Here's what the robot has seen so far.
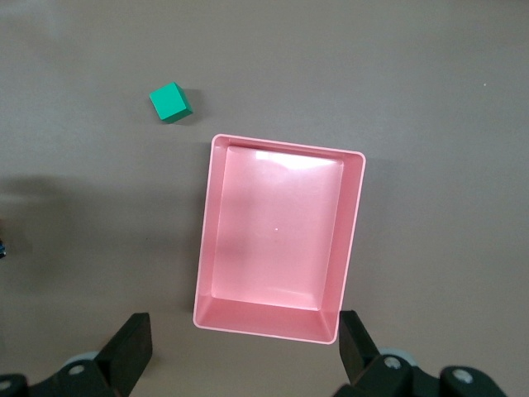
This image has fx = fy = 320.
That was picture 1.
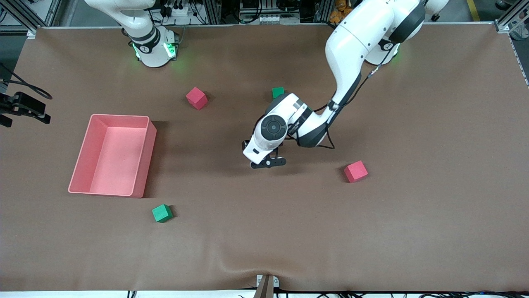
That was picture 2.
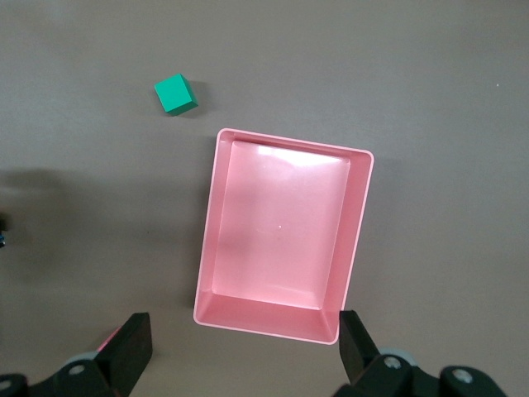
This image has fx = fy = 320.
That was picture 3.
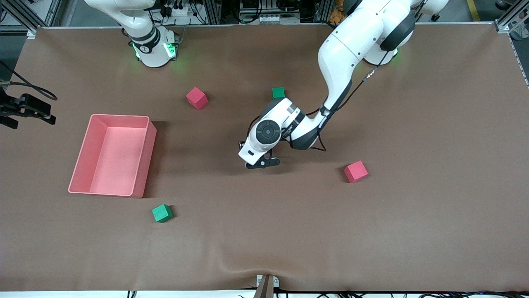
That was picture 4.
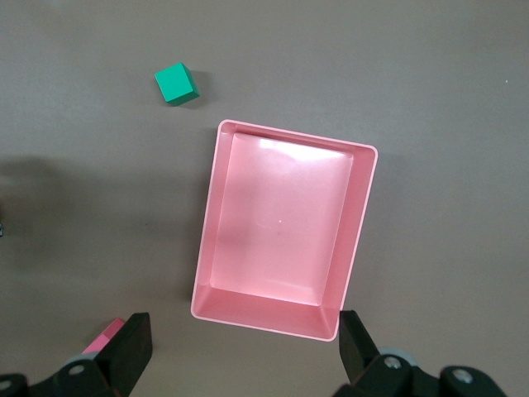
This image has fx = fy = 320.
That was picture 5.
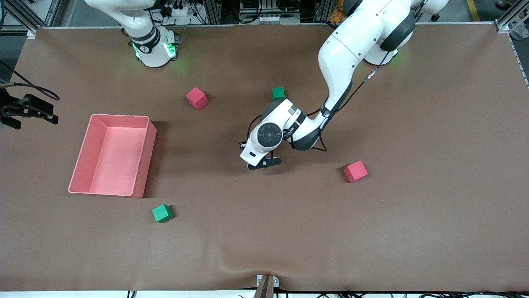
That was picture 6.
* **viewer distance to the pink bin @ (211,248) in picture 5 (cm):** 58
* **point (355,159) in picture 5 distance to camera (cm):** 56
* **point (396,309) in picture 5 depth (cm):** 62
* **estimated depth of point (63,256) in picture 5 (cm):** 62
